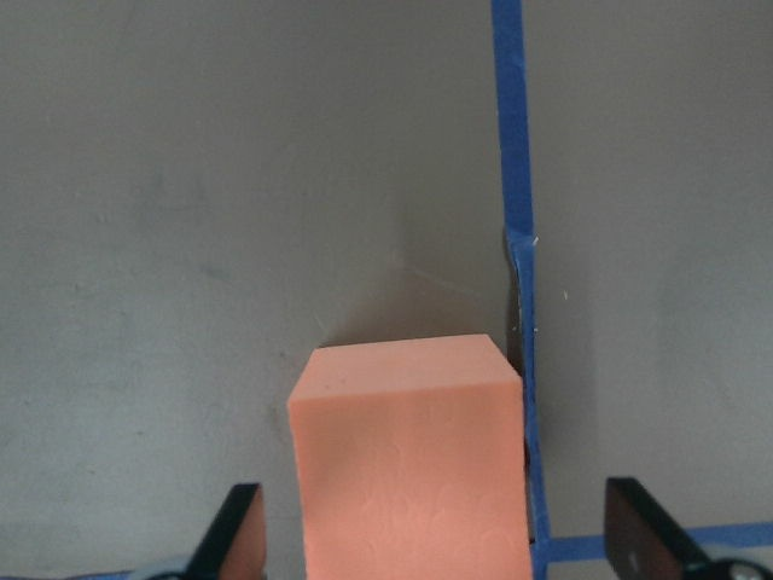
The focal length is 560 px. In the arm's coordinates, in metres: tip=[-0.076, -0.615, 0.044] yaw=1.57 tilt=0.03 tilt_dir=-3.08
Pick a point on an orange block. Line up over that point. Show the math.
Orange block: pixel (406, 425)
Going straight down, the gripper lands at: (430, 493)
Gap right in the picture ≈ -0.007 m
Gap up in the picture ≈ 0.025 m
Picture right, in the arm's axes = (cos(yaw), sin(yaw)) = (cos(1.57), sin(1.57)) = (0.001, 1.000)
Picture up, in the arm's axes = (-sin(yaw), cos(yaw)) = (-1.000, 0.001)
Move = gap right * picture right + gap up * picture up = -0.007 * (0.001, 1.000) + 0.025 * (-1.000, 0.001) = (-0.025, -0.007) m
New position = tip + move = (-0.076, -0.615) + (-0.025, -0.007) = (-0.101, -0.622) m
Distance to move = sqrt((-0.025)^2 + (-0.007)^2) = 0.026 m
Lined up to begin with (within 0.02 m)? 0.026 >= 0.02, so no
